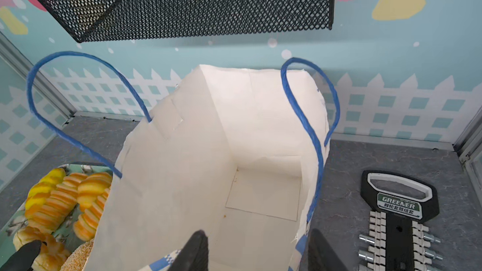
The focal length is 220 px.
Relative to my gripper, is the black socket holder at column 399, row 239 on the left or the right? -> right
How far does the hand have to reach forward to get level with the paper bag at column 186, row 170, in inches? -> 8.4
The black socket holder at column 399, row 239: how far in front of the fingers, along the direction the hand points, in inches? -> 7.3
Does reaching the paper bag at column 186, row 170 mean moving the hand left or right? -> left
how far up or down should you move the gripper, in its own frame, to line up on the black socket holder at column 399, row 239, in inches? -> 9.9 down
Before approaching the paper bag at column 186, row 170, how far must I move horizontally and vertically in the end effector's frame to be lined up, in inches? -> 4.2 left, 5.2 down
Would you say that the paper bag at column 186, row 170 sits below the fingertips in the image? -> no
